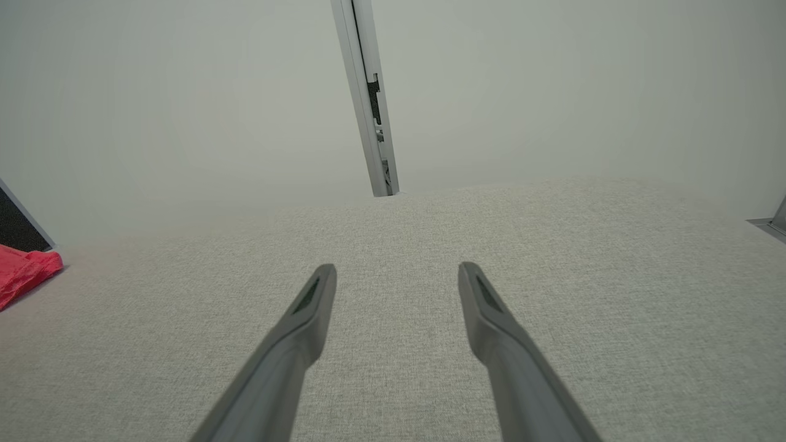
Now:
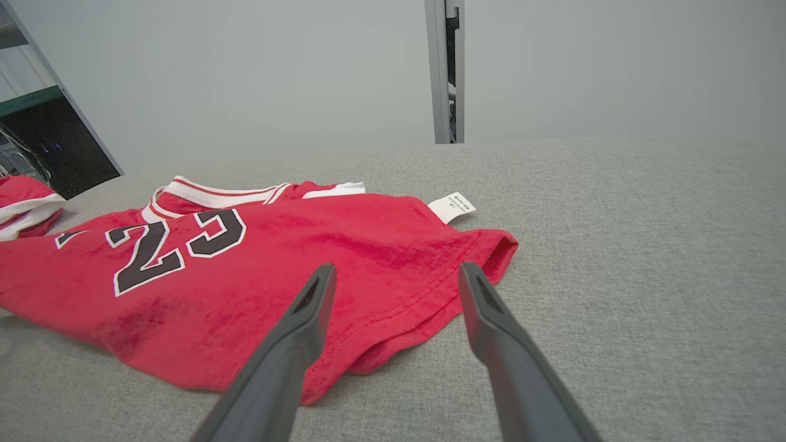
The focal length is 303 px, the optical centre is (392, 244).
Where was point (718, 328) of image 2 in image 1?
[575, 365]
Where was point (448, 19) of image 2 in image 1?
[369, 84]
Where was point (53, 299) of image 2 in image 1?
out of view
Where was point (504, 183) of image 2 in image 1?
[413, 239]
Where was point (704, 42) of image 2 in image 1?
[585, 95]
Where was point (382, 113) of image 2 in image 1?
[318, 167]
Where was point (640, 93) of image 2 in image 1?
[540, 139]
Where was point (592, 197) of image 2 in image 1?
[484, 249]
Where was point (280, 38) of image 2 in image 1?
[211, 102]
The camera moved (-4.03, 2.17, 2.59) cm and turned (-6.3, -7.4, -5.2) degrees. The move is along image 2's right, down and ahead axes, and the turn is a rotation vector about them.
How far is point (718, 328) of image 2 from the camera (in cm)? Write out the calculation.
Same point in image 1: (575, 365)
Lens distortion: too large to triangulate
Depth ~ 15.0 cm
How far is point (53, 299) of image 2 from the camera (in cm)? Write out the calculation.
Same point in image 1: out of view, so can't triangulate
Depth ~ 19.8 cm
